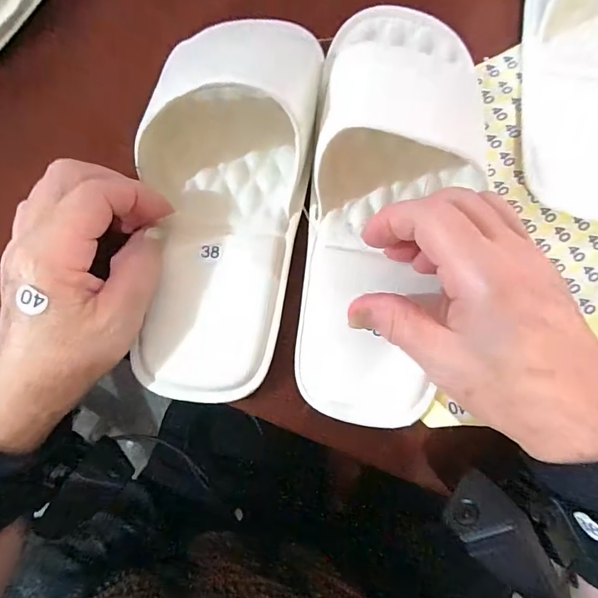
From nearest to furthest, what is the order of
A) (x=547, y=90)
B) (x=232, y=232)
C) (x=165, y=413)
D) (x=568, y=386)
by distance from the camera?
(x=568, y=386), (x=232, y=232), (x=547, y=90), (x=165, y=413)

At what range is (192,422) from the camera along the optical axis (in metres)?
0.43

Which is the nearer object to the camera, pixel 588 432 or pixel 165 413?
pixel 588 432

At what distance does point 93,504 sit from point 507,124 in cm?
43.5

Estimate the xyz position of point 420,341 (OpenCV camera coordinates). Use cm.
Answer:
(5.3, 1.9, 18.1)

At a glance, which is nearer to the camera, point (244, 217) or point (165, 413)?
point (244, 217)

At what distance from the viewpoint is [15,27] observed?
274 mm

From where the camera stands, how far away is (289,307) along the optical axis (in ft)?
0.75

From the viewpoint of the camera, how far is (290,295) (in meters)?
0.23

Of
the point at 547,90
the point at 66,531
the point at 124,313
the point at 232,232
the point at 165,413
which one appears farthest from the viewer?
the point at 165,413

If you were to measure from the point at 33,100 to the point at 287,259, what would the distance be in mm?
217

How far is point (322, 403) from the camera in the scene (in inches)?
8.49

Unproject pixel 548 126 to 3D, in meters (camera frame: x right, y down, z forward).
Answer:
(0.149, -0.103, 0.252)

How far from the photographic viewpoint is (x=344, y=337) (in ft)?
0.73

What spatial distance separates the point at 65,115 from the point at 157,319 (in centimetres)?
19.0

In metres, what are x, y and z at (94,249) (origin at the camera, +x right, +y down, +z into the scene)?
(-0.098, -0.023, 0.204)

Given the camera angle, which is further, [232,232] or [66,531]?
[66,531]

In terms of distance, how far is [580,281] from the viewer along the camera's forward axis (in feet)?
0.77

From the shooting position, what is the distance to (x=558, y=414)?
151 millimetres

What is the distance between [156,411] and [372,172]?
30.8 centimetres

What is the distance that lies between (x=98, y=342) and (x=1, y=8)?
221 millimetres

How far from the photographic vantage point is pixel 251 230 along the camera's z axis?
23.1 centimetres

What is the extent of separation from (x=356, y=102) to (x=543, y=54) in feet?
0.46
